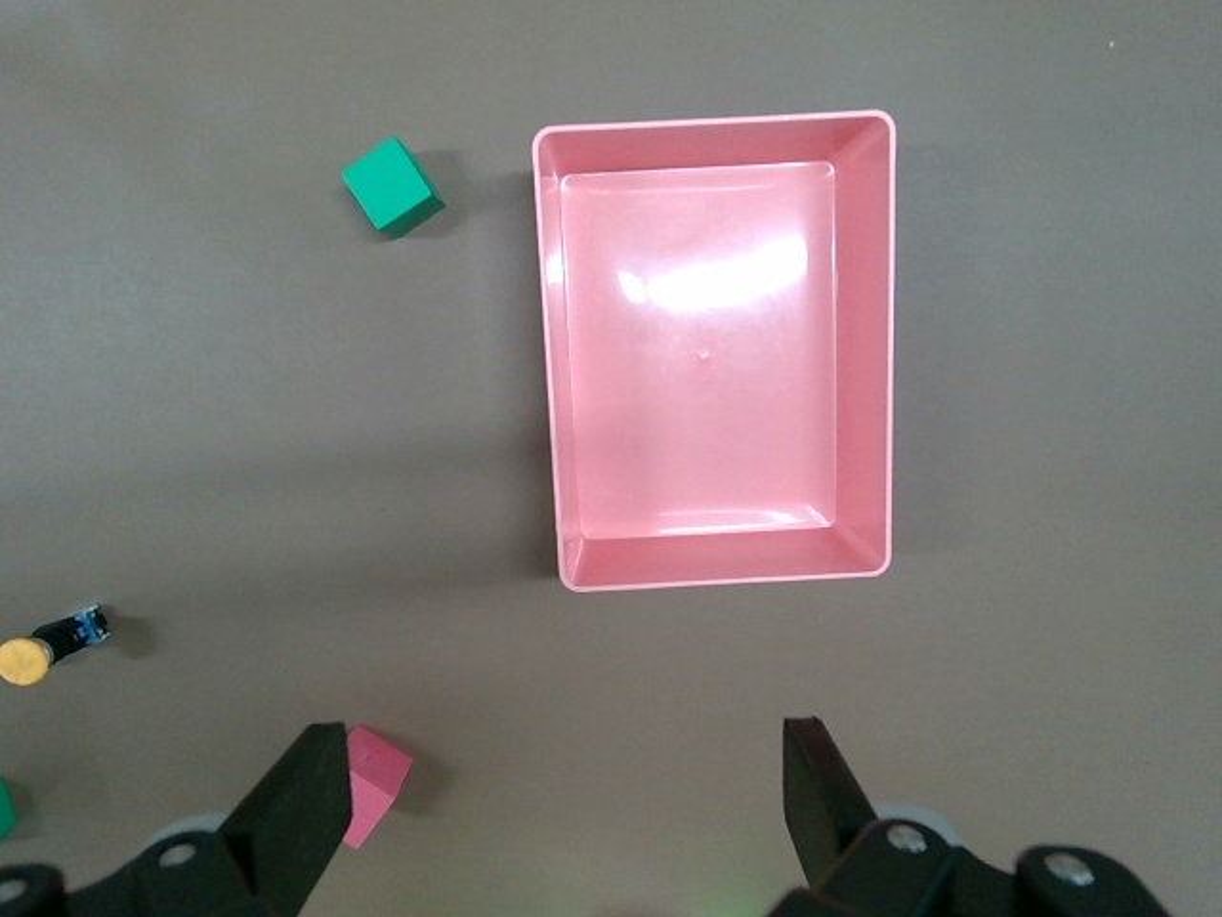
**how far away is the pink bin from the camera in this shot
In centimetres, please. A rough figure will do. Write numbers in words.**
fifty-nine centimetres

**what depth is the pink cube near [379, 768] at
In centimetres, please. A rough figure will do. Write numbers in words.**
sixty-three centimetres

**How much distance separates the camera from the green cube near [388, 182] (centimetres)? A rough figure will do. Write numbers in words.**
fifty-four centimetres

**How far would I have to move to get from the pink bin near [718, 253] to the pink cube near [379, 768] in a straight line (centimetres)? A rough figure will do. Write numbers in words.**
fifty-two centimetres

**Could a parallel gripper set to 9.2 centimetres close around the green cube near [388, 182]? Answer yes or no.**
yes

